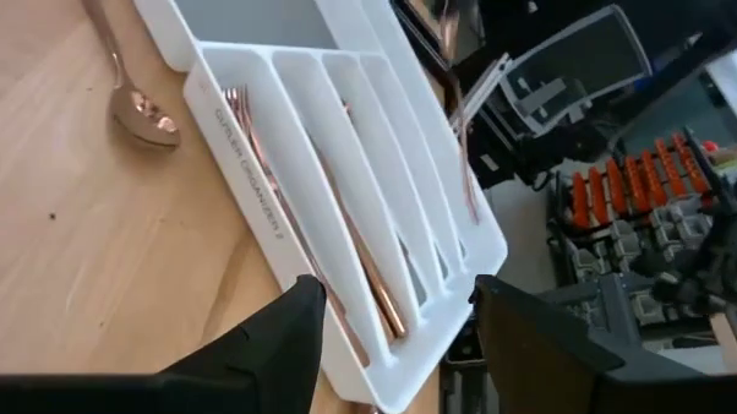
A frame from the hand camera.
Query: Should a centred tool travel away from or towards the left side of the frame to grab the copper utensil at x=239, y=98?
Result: Towards.
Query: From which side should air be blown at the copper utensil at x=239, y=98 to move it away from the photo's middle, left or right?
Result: Right.
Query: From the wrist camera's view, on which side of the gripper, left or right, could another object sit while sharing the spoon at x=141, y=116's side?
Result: Left.
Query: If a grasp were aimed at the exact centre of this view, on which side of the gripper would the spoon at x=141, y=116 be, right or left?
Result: Left.
